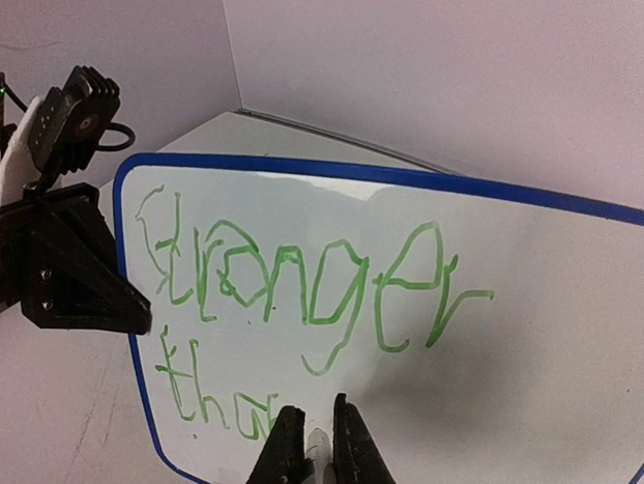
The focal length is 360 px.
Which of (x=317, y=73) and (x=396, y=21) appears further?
(x=317, y=73)

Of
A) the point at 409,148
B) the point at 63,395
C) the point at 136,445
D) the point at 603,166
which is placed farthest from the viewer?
the point at 409,148

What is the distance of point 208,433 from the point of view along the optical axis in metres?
0.18

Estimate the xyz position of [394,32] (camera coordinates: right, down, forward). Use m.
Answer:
(0.100, -0.284, 0.421)

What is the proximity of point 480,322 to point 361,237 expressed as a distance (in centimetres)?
5.6

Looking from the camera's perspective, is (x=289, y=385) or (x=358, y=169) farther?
(x=289, y=385)

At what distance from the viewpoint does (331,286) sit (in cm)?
13.6

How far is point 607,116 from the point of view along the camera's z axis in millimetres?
305

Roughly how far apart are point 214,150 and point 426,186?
502mm

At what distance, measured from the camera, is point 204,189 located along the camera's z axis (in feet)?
0.46

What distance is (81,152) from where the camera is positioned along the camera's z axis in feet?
0.51

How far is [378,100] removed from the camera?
0.51 m

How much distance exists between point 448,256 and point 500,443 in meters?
0.10

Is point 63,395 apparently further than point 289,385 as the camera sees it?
Yes

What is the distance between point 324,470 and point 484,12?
45.5 cm

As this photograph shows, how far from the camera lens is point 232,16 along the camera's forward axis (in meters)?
0.57

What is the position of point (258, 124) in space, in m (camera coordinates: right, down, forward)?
(-0.114, -0.210, 0.609)

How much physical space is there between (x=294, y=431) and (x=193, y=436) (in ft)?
0.48

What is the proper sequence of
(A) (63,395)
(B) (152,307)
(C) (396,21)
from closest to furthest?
(B) (152,307) → (A) (63,395) → (C) (396,21)

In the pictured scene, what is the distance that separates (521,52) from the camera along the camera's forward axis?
1.094ft

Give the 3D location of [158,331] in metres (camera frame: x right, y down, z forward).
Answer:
(-0.085, 0.046, 0.168)

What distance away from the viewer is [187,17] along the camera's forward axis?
1.704 ft

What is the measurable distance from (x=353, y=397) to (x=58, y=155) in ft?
0.60
